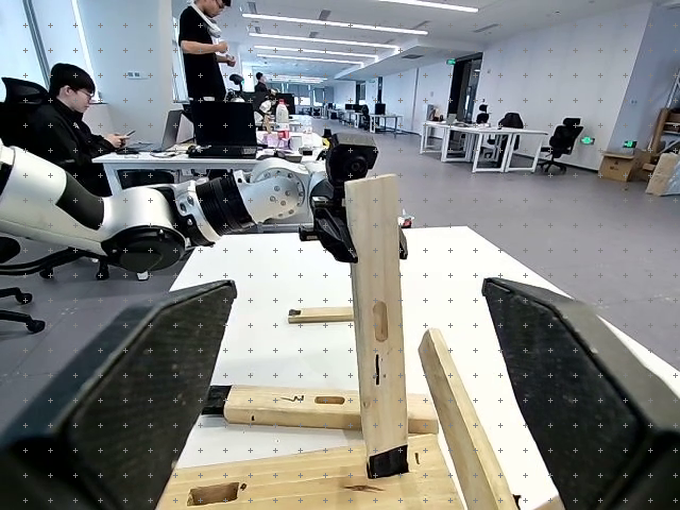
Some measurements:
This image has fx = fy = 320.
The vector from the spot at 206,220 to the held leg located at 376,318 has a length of 217 mm.
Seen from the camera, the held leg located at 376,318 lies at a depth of 242 mm.
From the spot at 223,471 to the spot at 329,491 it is 90 mm.
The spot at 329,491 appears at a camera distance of 260 mm.
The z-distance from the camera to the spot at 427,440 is 297 mm.
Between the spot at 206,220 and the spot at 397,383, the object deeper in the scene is the spot at 206,220.
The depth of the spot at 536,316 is 73 mm.
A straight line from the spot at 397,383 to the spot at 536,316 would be 198 mm long.
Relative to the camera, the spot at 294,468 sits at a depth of 274 mm.
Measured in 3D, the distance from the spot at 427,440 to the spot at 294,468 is 121 mm.
